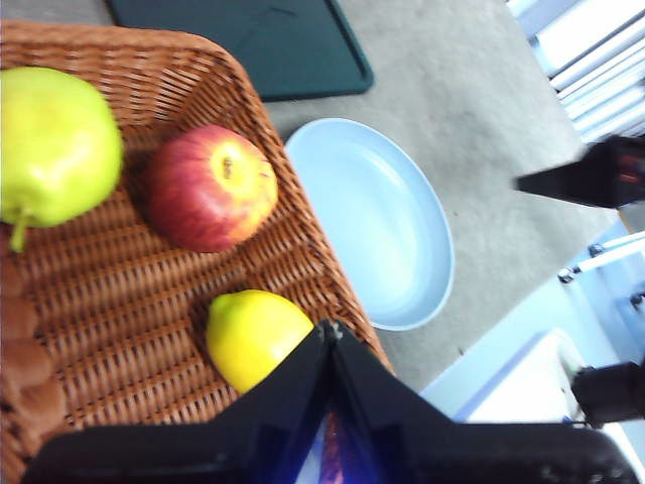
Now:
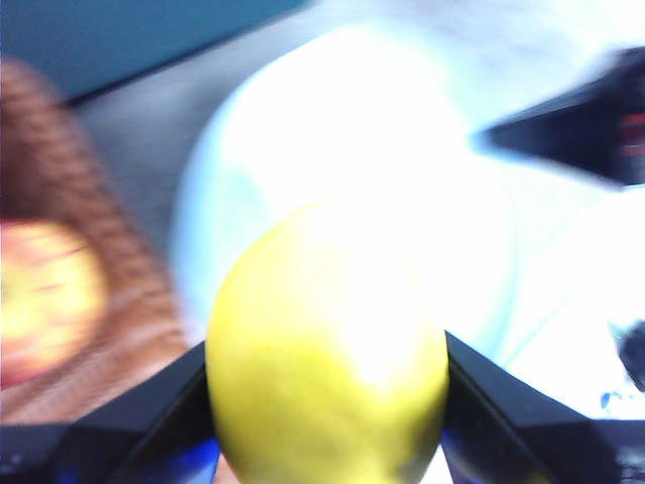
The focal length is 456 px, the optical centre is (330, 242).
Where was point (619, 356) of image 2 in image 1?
[574, 392]
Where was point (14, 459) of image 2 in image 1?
on the gripper
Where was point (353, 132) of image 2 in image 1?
[390, 178]
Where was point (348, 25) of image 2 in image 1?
[386, 112]
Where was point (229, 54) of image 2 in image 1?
[316, 106]
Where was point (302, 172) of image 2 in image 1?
[358, 194]
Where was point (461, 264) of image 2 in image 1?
[461, 290]
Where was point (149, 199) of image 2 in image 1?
hidden
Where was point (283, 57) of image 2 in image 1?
[348, 119]
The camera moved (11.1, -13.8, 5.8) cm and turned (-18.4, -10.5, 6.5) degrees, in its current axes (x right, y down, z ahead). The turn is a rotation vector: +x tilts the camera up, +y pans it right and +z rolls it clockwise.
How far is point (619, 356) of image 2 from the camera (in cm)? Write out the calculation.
In image 1: (574, 392)
Lens distortion: small
Without the rotation = (574, 392) rotated by (18.4, 10.5, -6.5) degrees = (689, 214)
Shift in y = 214 - 356 = -142 px
Pixels from centre = 214 - 242 = -28 px
Depth = (focal length * move down - pixels from centre * move ahead) / shift = (456 * (-13.8) - (-28) * 5.8) / (-142) = (-6292.8 - (-162.4)) / (-142) = -6130.4 / (-142) = 43.2 cm
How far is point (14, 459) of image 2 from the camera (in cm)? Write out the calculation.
In image 1: it moves with the camera, so can't triangulate
Estimated depth ~ 5.2 cm
